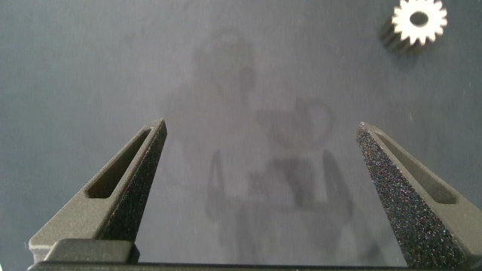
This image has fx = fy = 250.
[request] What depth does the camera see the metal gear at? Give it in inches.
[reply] 8.4 in.
